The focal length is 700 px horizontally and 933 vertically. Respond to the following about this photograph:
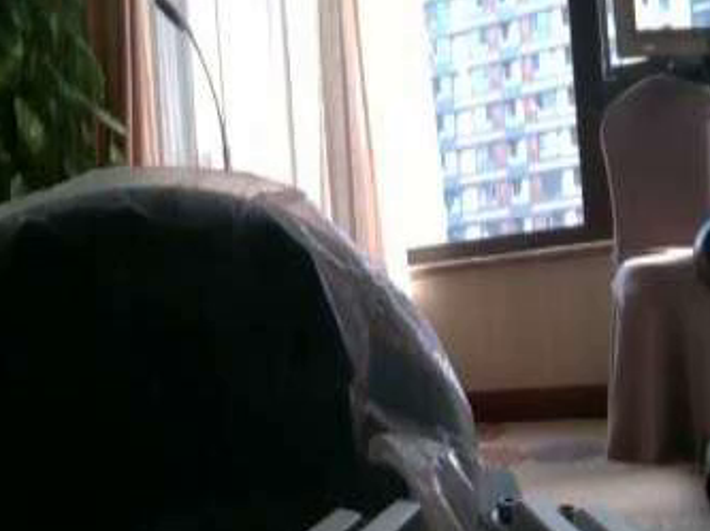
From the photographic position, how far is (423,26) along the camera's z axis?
9.549 feet

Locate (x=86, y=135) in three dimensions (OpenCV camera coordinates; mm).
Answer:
(-1028, -375, 2741)

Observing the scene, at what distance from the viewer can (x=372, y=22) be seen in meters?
2.79

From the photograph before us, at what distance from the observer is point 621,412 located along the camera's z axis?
6.118 feet

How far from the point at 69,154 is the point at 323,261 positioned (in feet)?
8.79

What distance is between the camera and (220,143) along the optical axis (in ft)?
10.29

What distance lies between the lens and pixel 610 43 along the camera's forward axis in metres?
2.56

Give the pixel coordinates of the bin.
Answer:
[39,444]

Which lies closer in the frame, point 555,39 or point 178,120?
point 555,39

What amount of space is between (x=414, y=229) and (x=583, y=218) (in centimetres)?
67.8

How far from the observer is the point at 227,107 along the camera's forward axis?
122.81 inches

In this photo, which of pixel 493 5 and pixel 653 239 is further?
pixel 493 5

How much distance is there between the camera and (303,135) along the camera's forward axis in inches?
115.30

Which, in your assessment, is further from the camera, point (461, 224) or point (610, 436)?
point (461, 224)

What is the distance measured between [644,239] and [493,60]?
0.87 m

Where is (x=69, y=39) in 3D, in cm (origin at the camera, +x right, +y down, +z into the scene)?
(-109.2, -65.1, 273.9)

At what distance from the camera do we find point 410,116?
2.87 m

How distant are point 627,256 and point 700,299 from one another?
46.6 cm
